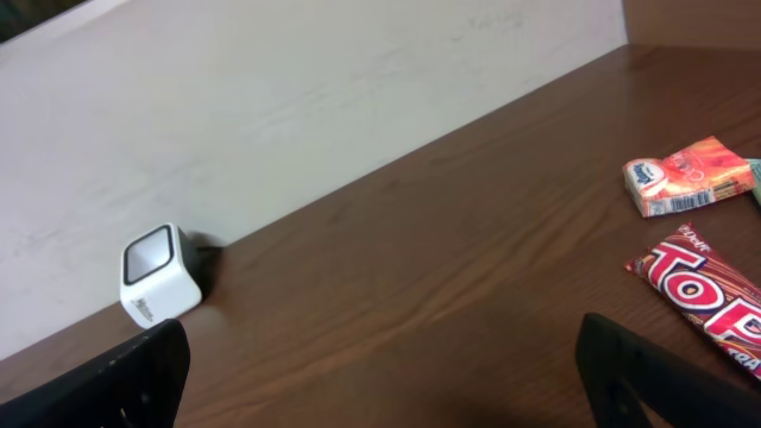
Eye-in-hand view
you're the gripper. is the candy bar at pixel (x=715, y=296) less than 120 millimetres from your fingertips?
No.
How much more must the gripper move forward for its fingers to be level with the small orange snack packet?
Around 213 millimetres.
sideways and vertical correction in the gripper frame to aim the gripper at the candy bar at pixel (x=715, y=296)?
199 millimetres to the right; 68 millimetres down.
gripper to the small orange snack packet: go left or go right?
Right.
